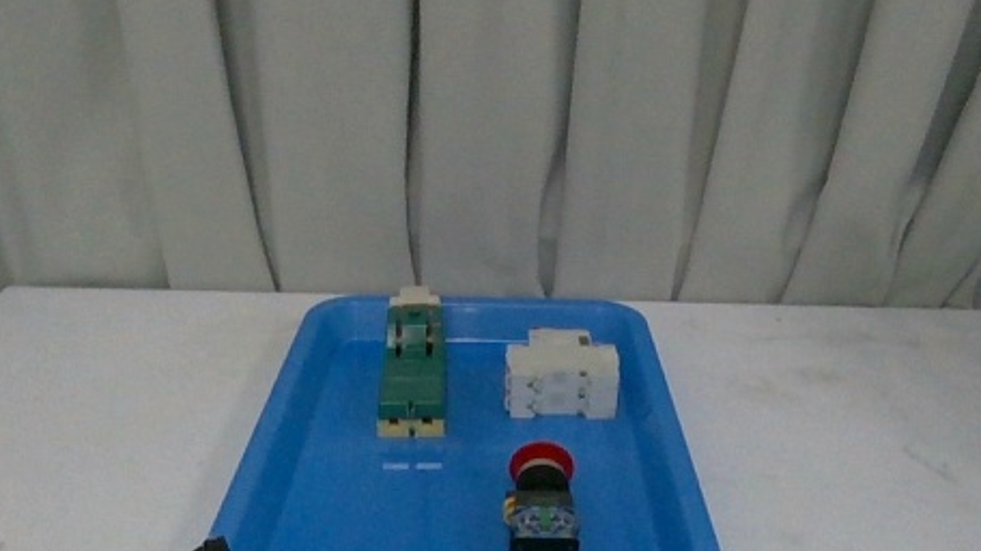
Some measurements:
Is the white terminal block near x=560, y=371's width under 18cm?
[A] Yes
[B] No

A

